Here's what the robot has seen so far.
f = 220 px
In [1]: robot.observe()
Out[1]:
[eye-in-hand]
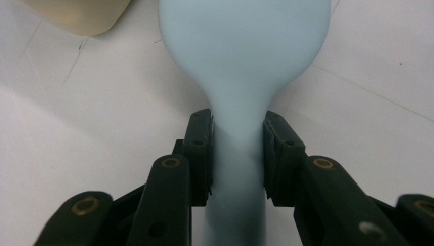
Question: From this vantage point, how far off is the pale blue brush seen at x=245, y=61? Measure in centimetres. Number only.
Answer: 8.4

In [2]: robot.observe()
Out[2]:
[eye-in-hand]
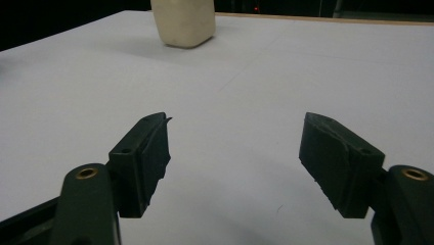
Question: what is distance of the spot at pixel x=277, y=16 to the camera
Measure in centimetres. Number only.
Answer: 49.8

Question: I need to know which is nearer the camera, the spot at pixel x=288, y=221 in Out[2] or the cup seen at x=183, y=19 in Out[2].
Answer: spot at pixel x=288, y=221 in Out[2]

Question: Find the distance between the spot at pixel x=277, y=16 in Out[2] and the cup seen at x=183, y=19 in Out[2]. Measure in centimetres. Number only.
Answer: 27.0

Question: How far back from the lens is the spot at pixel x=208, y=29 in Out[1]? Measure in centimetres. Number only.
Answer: 8.3

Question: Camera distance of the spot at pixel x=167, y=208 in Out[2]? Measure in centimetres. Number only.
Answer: 14.4

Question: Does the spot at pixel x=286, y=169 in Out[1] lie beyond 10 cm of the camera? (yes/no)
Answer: no

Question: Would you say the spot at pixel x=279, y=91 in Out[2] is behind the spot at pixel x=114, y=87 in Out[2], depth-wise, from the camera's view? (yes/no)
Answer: no

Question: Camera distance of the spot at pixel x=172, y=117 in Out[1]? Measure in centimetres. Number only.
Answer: 12.2

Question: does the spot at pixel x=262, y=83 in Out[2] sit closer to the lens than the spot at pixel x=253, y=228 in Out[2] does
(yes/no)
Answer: no

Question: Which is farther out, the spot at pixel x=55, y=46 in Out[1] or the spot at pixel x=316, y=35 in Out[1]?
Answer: spot at pixel x=55, y=46 in Out[1]

